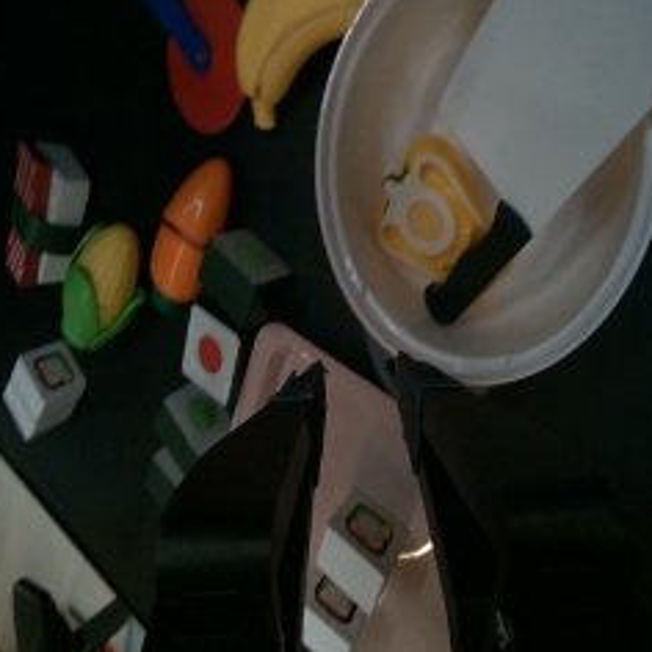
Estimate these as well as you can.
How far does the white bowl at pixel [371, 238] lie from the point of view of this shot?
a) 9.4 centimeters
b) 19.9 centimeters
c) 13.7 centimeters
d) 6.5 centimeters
b
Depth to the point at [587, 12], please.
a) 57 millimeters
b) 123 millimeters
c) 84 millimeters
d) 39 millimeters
b
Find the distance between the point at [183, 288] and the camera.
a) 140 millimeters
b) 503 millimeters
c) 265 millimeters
c
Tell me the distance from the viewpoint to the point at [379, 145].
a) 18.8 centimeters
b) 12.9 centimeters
a
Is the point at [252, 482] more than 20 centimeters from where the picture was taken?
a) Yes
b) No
b
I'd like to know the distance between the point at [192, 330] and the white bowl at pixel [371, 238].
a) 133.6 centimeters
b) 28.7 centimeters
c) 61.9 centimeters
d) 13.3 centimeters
d
